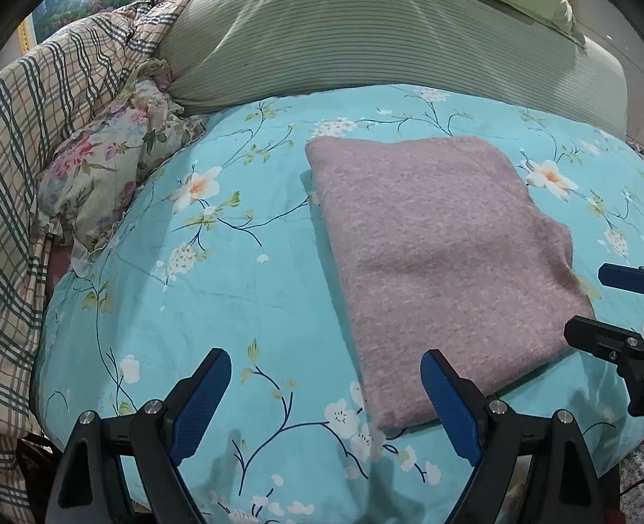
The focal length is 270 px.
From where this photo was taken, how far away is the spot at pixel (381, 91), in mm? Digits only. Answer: 441
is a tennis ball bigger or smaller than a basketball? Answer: a tennis ball is smaller than a basketball.
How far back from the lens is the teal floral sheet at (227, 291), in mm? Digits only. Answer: 243
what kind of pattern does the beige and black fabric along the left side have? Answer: it has a plaid pattern.
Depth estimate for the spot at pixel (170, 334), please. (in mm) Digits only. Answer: 220
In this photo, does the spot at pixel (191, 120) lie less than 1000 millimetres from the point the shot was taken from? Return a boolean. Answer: true
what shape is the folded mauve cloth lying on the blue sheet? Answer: it's roughly rectangular with rounded corners.
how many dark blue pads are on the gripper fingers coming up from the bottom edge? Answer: there are two dark blue pads.
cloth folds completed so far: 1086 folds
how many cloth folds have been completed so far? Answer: 1086 folds
